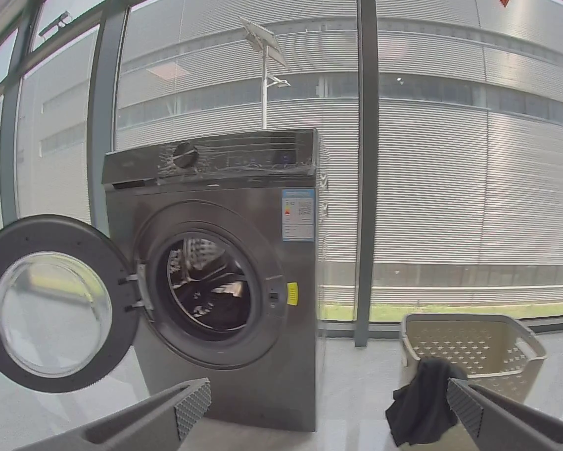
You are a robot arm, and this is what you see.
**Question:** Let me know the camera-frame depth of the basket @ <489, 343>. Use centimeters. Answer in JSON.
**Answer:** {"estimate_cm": 59.0}

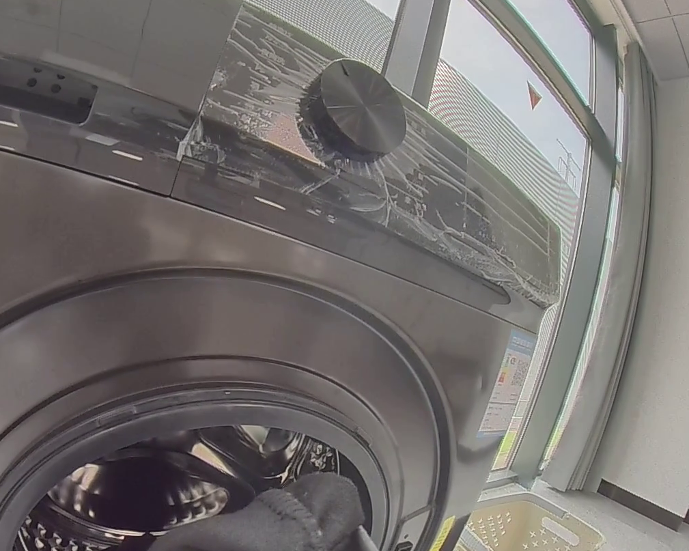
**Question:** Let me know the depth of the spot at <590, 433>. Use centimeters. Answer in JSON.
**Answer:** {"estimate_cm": 166.9}

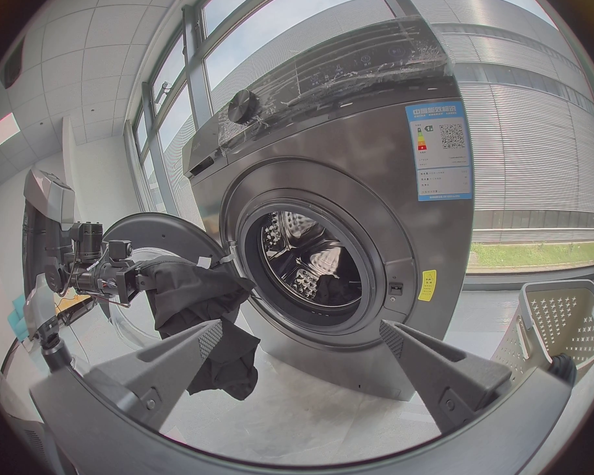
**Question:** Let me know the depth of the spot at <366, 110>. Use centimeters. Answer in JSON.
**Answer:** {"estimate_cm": 15.8}

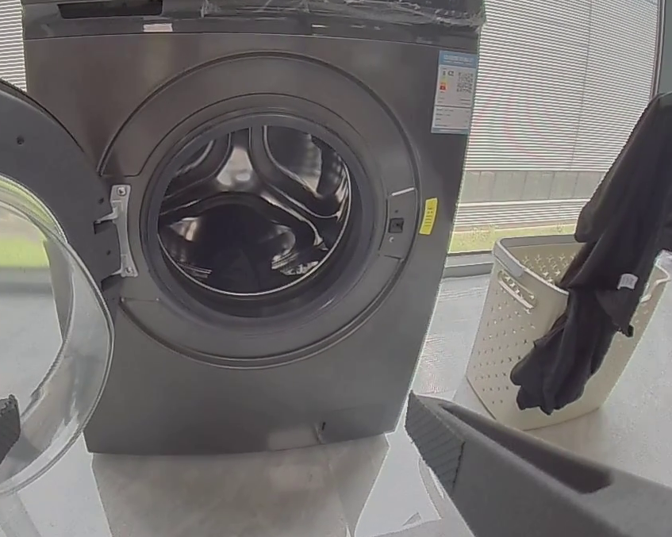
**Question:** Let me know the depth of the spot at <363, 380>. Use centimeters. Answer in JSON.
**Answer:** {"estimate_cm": 73.7}

